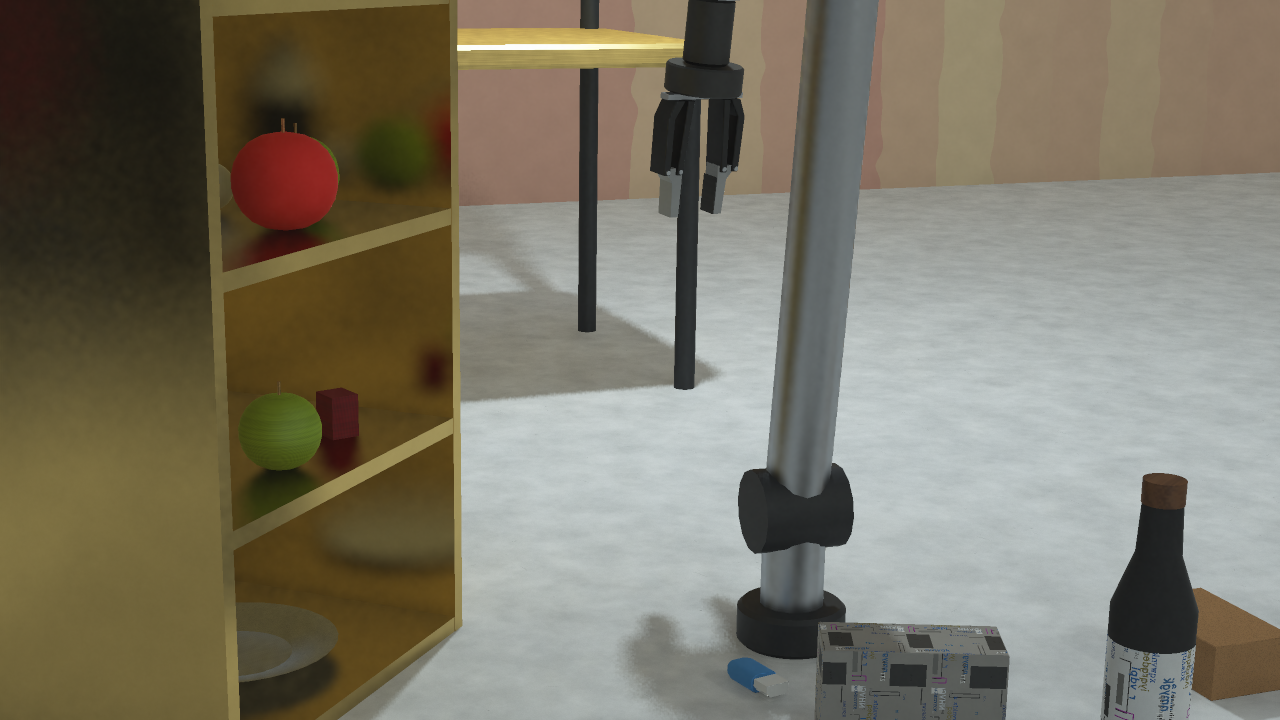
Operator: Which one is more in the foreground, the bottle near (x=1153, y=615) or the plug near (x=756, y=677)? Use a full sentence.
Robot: In the comparison between the bottle near (x=1153, y=615) and the plug near (x=756, y=677), the closer to the camera is the bottle.
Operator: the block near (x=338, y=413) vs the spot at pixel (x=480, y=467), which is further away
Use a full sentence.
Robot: Of the block near (x=338, y=413) and the spot at pixel (x=480, y=467), the camera is farther from the spot at pixel (x=480, y=467).
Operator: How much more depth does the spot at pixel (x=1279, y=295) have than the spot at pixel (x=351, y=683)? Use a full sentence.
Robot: Along the optical axis, the spot at pixel (x=1279, y=295) is offset behind the spot at pixel (x=351, y=683) by 1.71 metres.
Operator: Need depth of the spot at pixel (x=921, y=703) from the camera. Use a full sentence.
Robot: The z-distance from the camera to the spot at pixel (x=921, y=703) is 1.31 metres.
